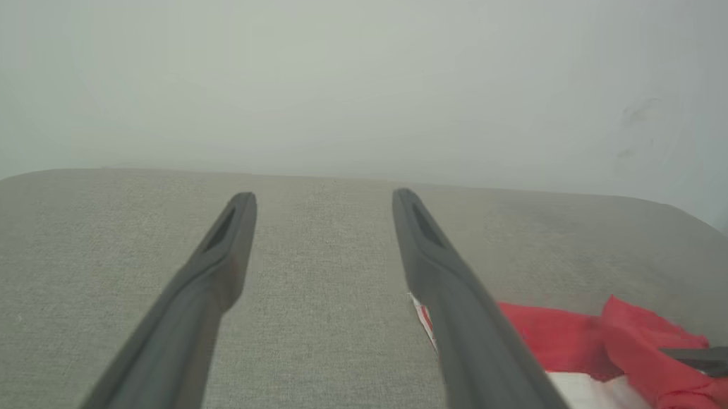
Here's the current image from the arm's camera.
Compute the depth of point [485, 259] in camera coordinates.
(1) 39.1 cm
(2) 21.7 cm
1
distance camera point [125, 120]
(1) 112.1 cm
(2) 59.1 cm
2
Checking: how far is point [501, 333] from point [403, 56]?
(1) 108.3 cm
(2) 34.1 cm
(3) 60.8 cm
3
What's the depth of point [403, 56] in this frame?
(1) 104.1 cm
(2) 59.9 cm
2
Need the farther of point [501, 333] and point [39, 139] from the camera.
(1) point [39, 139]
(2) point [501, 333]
1
